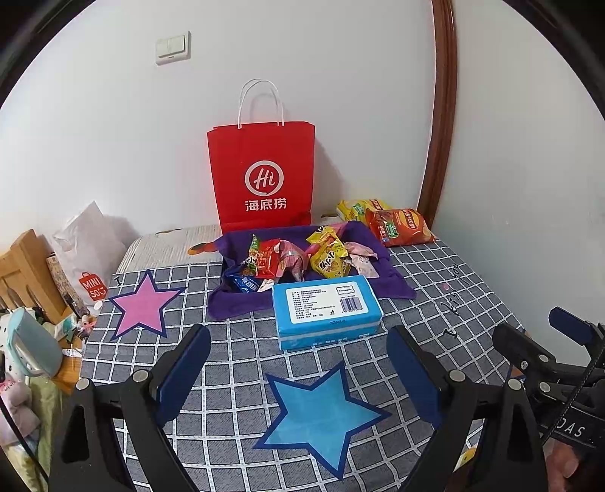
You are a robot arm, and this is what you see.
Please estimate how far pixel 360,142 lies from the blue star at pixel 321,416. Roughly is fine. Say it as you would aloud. six hundred fifty-six millimetres
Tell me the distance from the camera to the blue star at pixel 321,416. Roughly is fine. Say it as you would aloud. two hundred forty-five millimetres
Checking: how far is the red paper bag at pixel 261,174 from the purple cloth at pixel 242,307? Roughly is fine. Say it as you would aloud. two hundred seventy-seven millimetres
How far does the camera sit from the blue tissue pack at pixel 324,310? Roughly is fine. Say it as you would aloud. three hundred twenty-two millimetres
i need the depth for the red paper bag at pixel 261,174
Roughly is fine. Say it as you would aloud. four hundred sixty-six millimetres
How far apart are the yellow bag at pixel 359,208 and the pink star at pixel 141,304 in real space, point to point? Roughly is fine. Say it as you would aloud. five hundred sixty-seven millimetres
